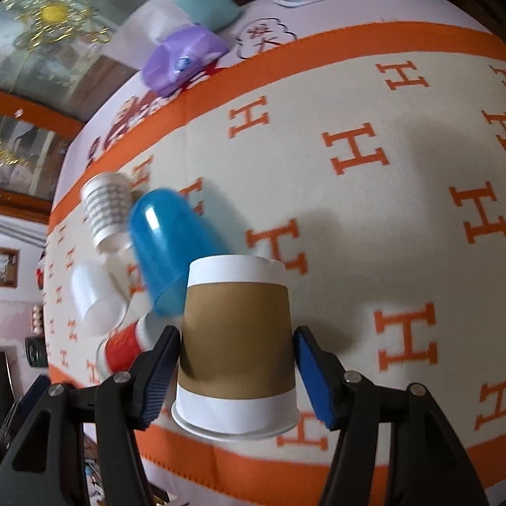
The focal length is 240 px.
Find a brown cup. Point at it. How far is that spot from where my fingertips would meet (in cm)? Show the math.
Where the fingertips would meet: pixel (238, 333), depth ≈ 12.9 cm
Brown cup: pixel (236, 343), depth ≈ 9.7 cm
Forward = object depth - fingertip depth = 9.7 - 12.9 = -3.2 cm
Right of the fingertips ≈ -0.1 cm
Down from the fingertips ≈ -0.5 cm
Straight-line distance = √(forward² + right² + down²) = √((-3.2)² + (-0.1)² + (-0.5)²) = 3.2 cm
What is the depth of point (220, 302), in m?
0.10
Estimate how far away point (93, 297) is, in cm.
23.9
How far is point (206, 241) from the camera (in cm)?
17.6
